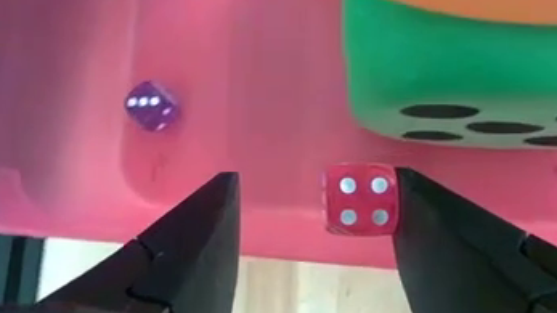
Question for the scene: gripper goes 100 mm ahead in its facing direction — is the tiny purple die at pixel 151,106 still beyond it? Answer in JSON. -> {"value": false}
What lateral offset do the fingertips have to make up to be aligned with the tiny purple die at pixel 151,106 in mm? A rough figure will do. Answer in JSON. Count left as positive. -> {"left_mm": 54}
Which way should you move, and how far in each direction, so you point directly at the small red die at pixel 361,188 in mm? A rough figure will do. Answer in JSON. Positive means left and down. -> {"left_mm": -7, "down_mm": -6}
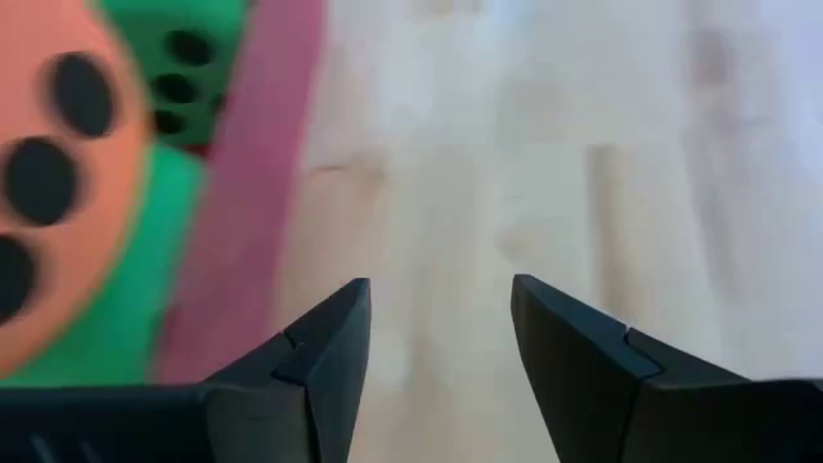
Question for the scene: gripper goes 40 mm ahead in its facing direction — is the green die at pixel 181,32 still beyond it? Answer in JSON. -> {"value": true}
What lateral offset do the fingertips have to make up to be aligned with the green die at pixel 181,32 in mm? A rough figure will do. Answer in JSON. Use signs: + is left. -> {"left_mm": 88}
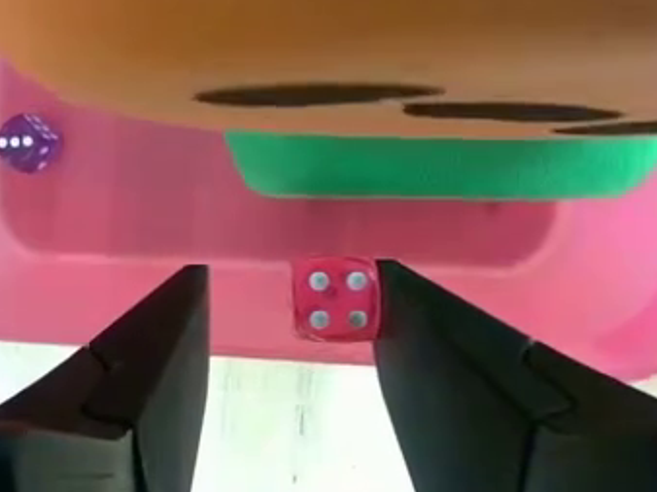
Question for the scene: gripper goes 55 mm ahead in its facing direction — is the tiny purple die at pixel 26,144 still beyond it? Answer in JSON. -> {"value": true}
What lateral offset do the fingertips have to make up to be aligned with the tiny purple die at pixel 26,144 in mm? A rough figure will do. Answer in JSON. Count left as positive. -> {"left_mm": 76}
